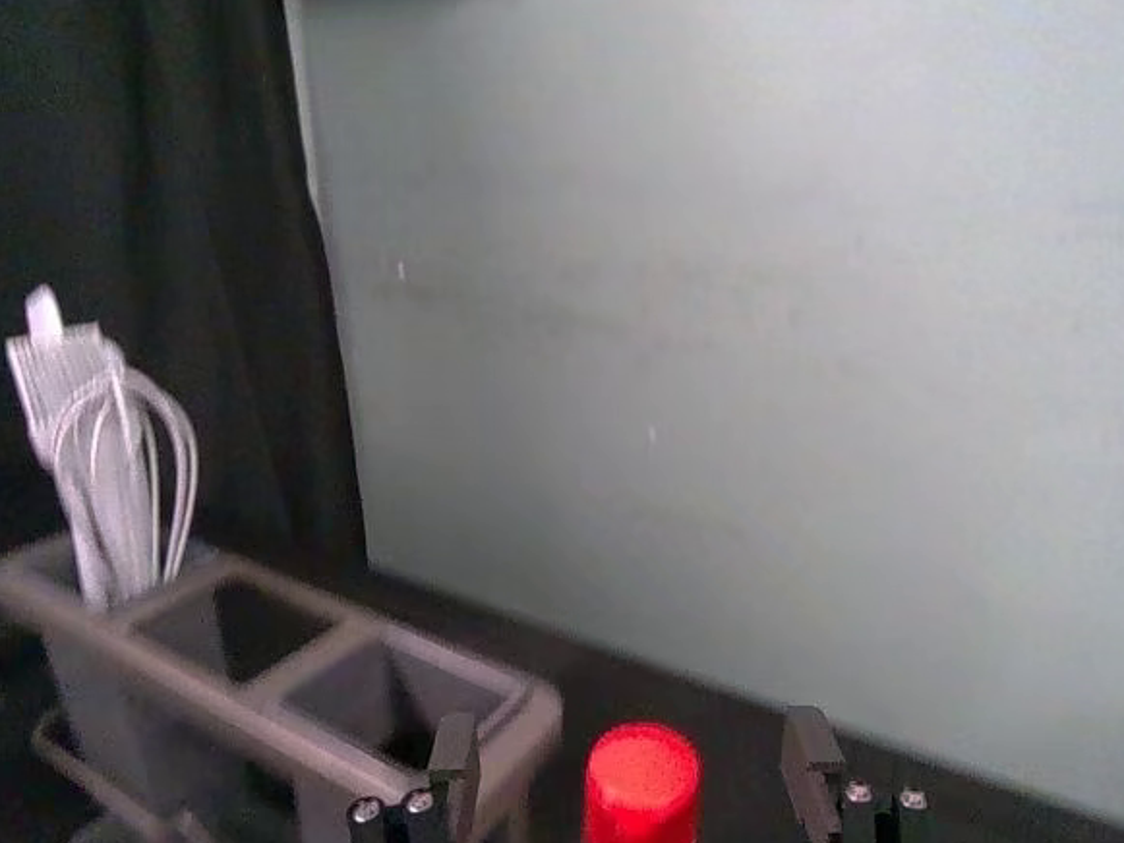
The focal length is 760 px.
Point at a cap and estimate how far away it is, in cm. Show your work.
Pixel: (639, 797)
Edges: (585, 800), (699, 805)
Apparent size = sqrt((699 - 585)**2 + (805 - 800)**2) = 114 px
Real size ~ 2.8 cm
Depth = focal length * real size / apparent size = 760 * 2.8 / 114 = 18.7 cm
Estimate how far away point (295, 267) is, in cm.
88.9
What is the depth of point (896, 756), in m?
0.43
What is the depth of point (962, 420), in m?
0.64
